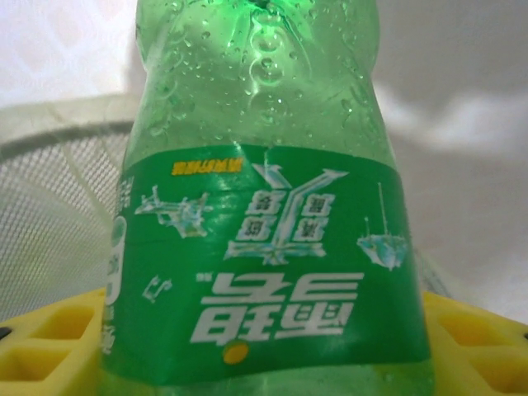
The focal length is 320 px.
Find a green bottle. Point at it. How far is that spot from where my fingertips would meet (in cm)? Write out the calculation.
Where the fingertips would meet: pixel (266, 297), depth ≈ 9.5 cm
Green bottle: pixel (262, 280), depth ≈ 5.3 cm
Ahead = object depth − fingertip depth = 5.3 − 9.5 = -4.2 cm
Right of the fingertips ≈ -0.1 cm
Down from the fingertips ≈ -1.6 cm
Distance = √(ahead² + right² + down²) = √((-4.2)² + (-0.1)² + (-1.6)²) = 4.5 cm
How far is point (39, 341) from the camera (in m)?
0.06
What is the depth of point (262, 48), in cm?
6.9
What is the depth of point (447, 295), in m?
0.17
